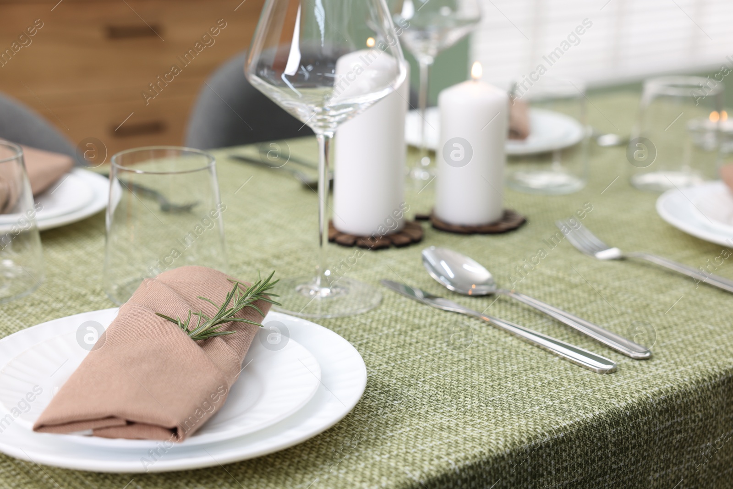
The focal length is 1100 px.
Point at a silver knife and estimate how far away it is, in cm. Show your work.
Pixel: (511, 328)
Edges: (382, 282), (615, 368)
Apparent size = √((615 − 382)² + (368 − 282)²) = 248 px
Actual size ≈ 18.5 cm
Depth = focal length × actual size / apparent size = 1100 × 18.5 / 248 = 82.1 cm
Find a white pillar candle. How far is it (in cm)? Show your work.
Pixel: (371, 155)
Edges: (366, 234), (377, 51)
Apparent size = √((377 − 366)² + (234 − 51)²) = 183 px
Actual size ≈ 17.1 cm
Depth = focal length × actual size / apparent size = 1100 × 17.1 / 183 = 102.8 cm
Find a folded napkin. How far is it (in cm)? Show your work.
Pixel: (156, 365)
Edges: (42, 431), (264, 301)
Apparent size = √((264 − 42)² + (431 − 301)²) = 257 px
Actual size ≈ 15.9 cm
Depth = focal length × actual size / apparent size = 1100 × 15.9 / 257 = 68.1 cm
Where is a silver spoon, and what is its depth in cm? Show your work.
Pixel: (484, 283)
Edges: (422, 255), (648, 356)
Apparent size = √((648 − 422)² + (356 − 255)²) = 248 px
Actual size ≈ 20.6 cm
Depth = focal length × actual size / apparent size = 1100 × 20.6 / 248 = 91.4 cm
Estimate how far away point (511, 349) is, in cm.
81.7
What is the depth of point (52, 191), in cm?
106.3
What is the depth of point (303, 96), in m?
0.825
